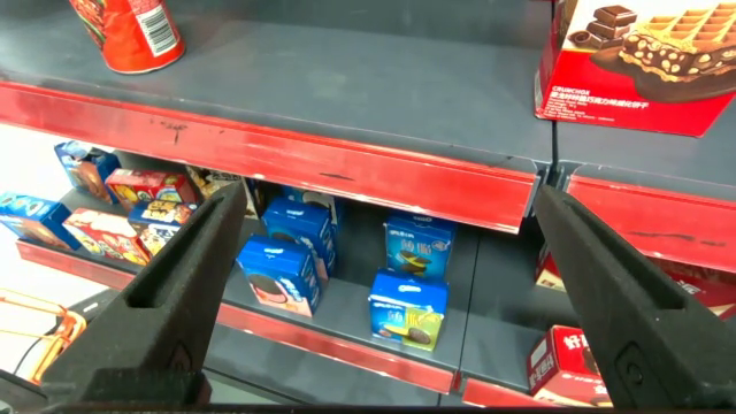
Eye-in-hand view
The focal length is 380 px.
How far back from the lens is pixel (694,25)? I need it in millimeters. 190
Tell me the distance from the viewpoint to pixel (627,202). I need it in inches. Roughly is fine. 9
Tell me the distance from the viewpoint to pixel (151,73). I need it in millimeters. 329
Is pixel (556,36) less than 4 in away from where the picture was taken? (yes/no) No.
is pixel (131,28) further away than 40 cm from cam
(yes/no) No.
